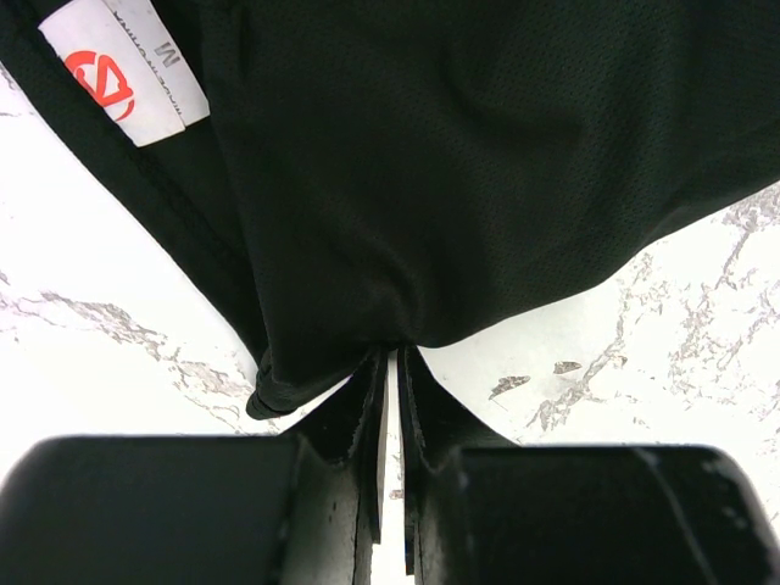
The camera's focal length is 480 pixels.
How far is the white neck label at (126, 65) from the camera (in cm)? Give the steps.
Actual span ≈ 2.3 cm
Edges: (88, 89), (172, 38)
Span in pixels = √((172 - 88)² + (89 - 38)²) = 98 px
Depth = focal length × actual span / span in pixels = 480 × 2.3 / 98 = 11.3 cm
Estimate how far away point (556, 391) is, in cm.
16.6
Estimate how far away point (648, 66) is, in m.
0.103
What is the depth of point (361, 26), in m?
0.099
